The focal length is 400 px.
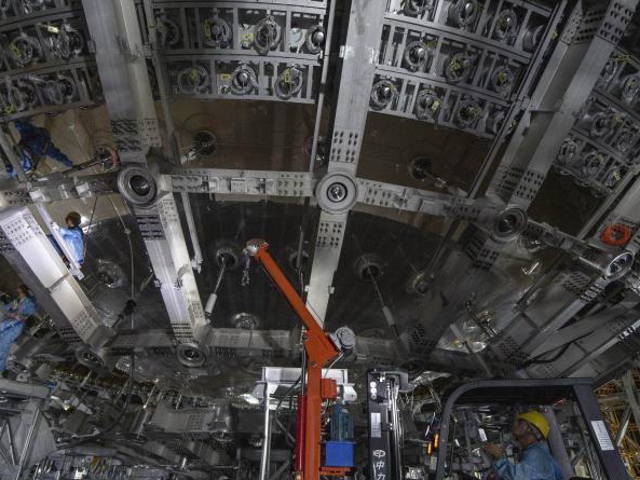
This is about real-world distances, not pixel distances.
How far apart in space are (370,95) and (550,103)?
3.21 metres

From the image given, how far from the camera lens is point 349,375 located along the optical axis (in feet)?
33.5

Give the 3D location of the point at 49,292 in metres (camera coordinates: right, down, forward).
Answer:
(-5.24, 1.06, 7.32)

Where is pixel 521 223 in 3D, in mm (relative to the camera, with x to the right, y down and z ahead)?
(3604, -225, 7362)

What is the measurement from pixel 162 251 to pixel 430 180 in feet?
21.9

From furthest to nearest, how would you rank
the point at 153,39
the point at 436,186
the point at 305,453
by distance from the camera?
the point at 436,186
the point at 153,39
the point at 305,453

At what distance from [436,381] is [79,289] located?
401 inches

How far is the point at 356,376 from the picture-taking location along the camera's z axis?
10.8 metres

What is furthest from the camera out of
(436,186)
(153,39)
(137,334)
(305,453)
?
(436,186)

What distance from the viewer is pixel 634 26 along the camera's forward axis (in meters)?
7.87

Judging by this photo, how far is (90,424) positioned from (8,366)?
3.97m

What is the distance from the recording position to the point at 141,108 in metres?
6.82

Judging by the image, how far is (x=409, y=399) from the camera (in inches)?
504

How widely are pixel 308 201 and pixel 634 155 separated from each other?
6719 millimetres

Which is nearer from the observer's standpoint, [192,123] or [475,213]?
[475,213]

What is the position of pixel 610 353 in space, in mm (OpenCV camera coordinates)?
(6632, 2674, 9153)

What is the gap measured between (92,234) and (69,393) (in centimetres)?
465

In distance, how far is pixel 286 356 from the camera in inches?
348

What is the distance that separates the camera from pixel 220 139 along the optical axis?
10080 millimetres

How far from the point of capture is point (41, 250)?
7297mm

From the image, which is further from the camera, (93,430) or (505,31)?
(93,430)

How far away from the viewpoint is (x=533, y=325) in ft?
27.4
